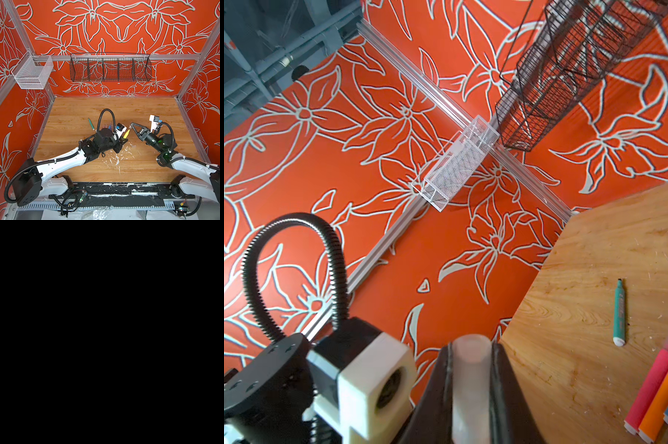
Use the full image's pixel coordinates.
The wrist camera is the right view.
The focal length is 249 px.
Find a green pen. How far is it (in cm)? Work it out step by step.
Pixel: (620, 313)
Edges: (619, 278), (619, 346)
Size in the image = 346 - 278 = 68 px
True size ≈ 11.5 cm
Distance = focal length · true size / size in the image = 249 · 11.5 / 68 = 42.1 cm
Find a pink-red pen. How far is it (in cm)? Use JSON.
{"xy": [649, 383], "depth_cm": 29.8}
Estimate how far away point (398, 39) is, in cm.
79.5
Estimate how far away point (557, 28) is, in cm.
45.9
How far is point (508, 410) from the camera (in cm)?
6.3
